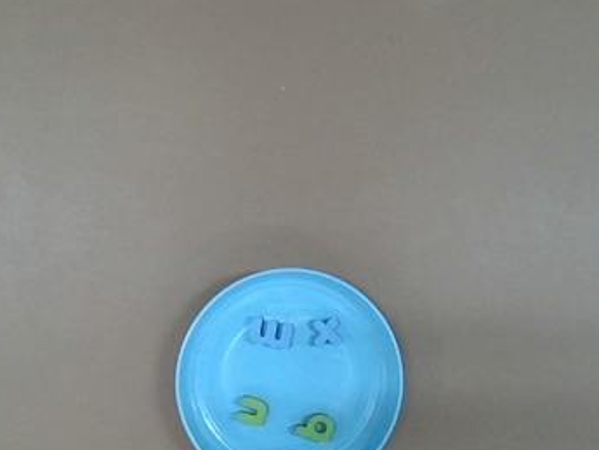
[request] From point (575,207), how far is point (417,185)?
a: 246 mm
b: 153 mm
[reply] b: 153 mm
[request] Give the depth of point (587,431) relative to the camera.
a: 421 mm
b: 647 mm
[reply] b: 647 mm
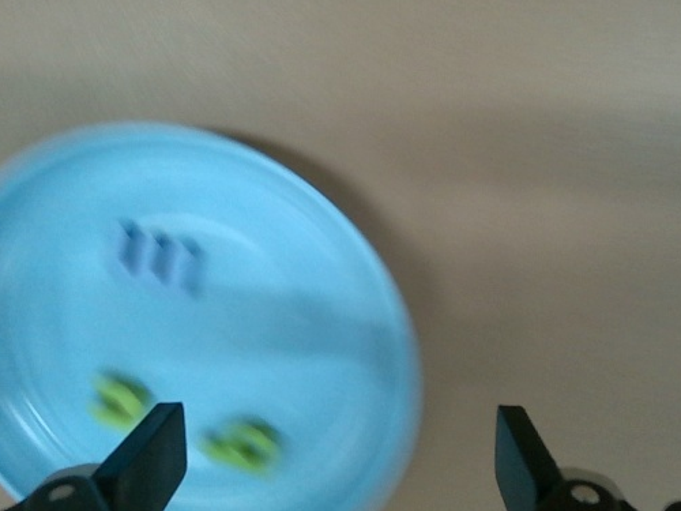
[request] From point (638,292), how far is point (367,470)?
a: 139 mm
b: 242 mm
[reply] a: 139 mm
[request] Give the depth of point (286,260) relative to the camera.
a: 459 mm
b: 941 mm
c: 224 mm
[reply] c: 224 mm
